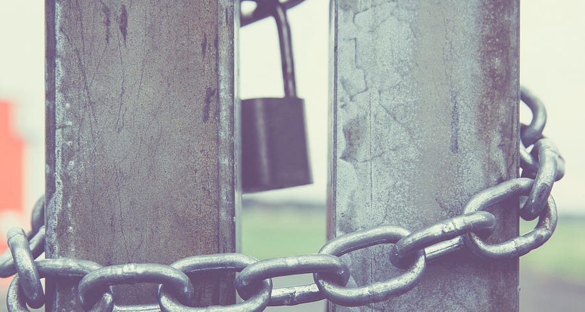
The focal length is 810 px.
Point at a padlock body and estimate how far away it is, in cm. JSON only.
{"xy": [273, 144], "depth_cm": 40.0}
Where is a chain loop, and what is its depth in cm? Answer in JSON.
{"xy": [292, 269], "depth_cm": 29.6}
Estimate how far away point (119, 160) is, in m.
0.318
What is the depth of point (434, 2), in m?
0.327
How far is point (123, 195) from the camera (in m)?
0.318
